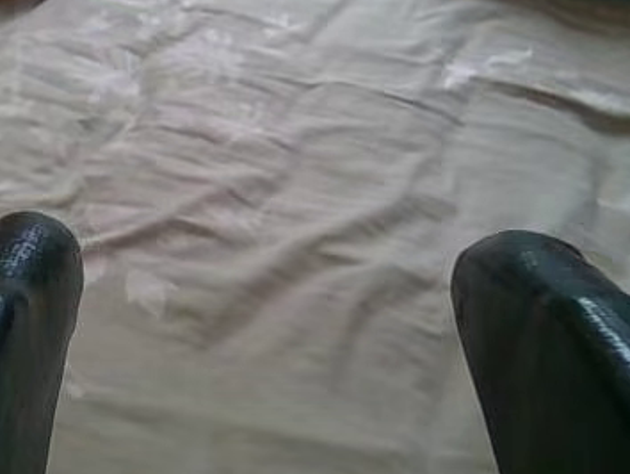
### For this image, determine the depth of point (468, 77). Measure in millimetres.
Depth: 763mm.

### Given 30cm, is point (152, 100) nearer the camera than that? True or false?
false

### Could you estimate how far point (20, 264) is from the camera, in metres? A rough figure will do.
About 0.08m from the camera.

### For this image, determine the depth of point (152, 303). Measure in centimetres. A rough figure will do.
It's 46cm away.

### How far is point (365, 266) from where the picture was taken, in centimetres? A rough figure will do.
Point (365, 266) sits about 53cm away.

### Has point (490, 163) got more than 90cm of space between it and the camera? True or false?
false

